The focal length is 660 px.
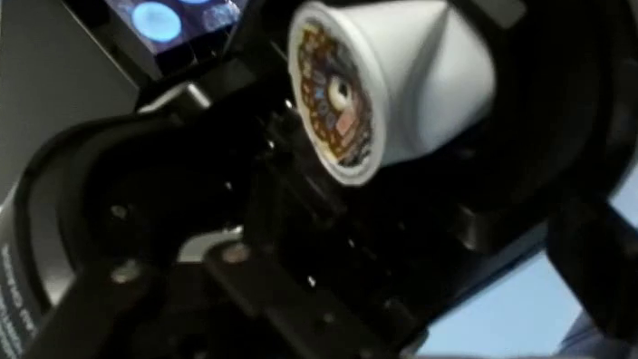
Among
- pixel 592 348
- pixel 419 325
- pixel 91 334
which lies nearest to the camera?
pixel 91 334

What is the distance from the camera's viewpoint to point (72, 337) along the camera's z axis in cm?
9.7

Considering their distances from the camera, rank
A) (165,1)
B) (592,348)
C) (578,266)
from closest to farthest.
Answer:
(578,266), (165,1), (592,348)

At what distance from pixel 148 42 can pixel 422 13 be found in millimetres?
113

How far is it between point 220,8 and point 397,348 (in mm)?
143

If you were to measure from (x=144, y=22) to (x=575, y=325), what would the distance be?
285 mm

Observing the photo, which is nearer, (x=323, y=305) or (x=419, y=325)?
(x=323, y=305)

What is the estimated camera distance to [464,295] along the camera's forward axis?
0.214 metres

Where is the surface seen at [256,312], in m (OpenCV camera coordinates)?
(-0.010, 0.020, 0.101)

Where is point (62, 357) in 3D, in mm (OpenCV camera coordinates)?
(-36, 25, 93)

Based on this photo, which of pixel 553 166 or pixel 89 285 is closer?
pixel 89 285

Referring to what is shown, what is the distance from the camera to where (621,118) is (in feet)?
0.509

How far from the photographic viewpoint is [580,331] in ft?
1.197

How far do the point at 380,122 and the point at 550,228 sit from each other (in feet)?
0.170

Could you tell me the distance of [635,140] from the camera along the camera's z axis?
155 mm

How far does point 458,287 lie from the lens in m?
0.213

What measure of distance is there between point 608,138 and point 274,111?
10.9 centimetres

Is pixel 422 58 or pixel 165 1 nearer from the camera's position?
pixel 422 58

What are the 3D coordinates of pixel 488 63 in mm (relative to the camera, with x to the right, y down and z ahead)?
(42, -29, 167)

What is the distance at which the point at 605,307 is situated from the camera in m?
0.141

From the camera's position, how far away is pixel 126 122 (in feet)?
0.648

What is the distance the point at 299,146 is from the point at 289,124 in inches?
0.40

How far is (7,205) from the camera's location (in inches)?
6.40
